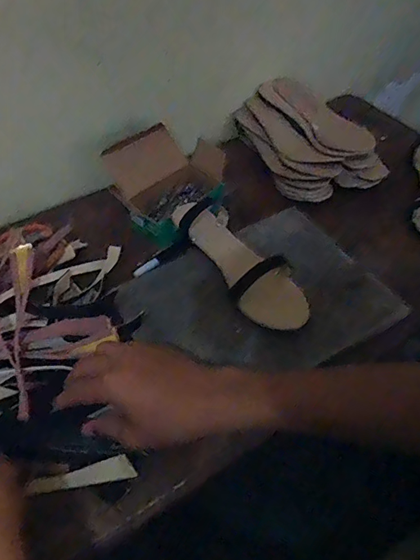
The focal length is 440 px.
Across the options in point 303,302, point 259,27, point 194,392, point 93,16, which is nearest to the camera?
point 194,392

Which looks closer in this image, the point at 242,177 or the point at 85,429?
the point at 85,429

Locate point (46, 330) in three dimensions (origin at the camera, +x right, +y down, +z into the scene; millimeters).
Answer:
(-172, 54, 463)

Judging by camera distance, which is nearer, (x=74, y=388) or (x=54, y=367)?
(x=74, y=388)

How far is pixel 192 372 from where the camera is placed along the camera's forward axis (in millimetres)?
375

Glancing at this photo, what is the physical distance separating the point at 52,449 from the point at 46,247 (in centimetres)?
25.9

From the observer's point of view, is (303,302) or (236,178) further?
(236,178)

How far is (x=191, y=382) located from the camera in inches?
14.37

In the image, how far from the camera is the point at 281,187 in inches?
26.44

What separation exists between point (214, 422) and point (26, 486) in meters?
0.20

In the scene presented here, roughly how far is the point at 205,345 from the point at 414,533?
362 millimetres

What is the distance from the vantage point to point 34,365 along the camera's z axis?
42.9 cm

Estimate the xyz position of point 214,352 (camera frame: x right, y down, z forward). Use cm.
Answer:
(0.5, 8.1, 49.0)

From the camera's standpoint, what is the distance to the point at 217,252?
0.55m

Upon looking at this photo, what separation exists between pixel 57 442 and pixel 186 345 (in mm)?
165

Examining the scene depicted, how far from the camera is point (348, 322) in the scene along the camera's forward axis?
0.53 m

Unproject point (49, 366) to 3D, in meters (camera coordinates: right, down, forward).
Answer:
(-0.157, 0.085, 0.431)

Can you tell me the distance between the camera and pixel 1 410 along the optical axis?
1.373ft

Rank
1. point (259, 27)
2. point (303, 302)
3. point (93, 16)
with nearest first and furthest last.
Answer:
point (303, 302) → point (93, 16) → point (259, 27)

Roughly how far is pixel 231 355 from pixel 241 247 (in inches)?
5.93

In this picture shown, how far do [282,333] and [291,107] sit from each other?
0.43 metres

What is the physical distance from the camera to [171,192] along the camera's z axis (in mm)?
658

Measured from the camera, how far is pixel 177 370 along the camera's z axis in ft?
1.22
